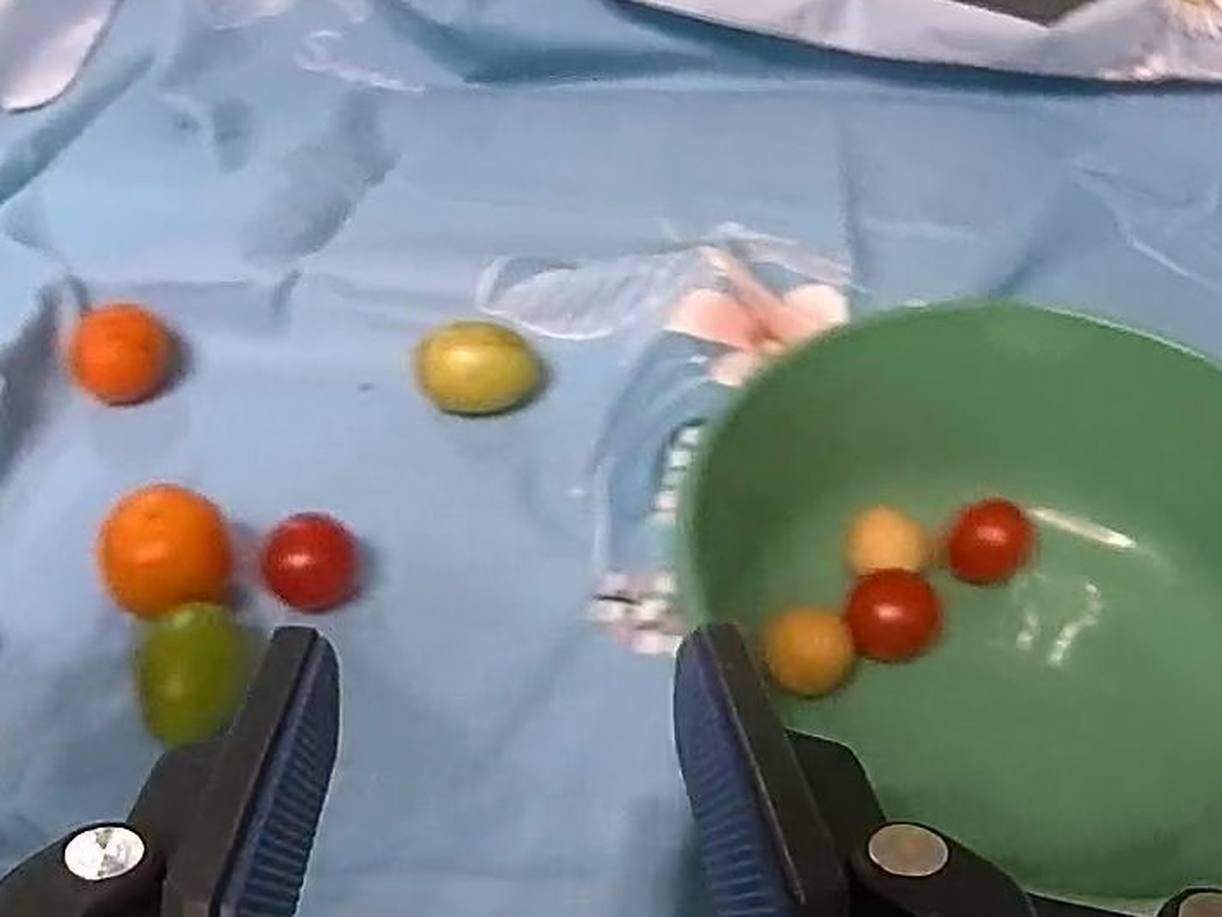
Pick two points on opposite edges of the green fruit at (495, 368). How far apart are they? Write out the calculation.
Physical size ~ 4.8 cm
Endpoints: (416, 368), (544, 368)
Apparent size = 544 - 416 = 128 px
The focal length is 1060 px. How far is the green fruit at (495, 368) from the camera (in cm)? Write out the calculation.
Distance = focal length * physical size / apparent size = 1060 * 4.8 / 128 = 39.8 cm
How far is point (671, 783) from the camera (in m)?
0.238
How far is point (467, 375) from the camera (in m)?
0.394
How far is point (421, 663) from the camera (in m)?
0.315
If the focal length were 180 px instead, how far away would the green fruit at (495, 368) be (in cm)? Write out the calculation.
Distance = focal length * physical size / apparent size = 180 * 4.8 / 128 = 6.8 cm
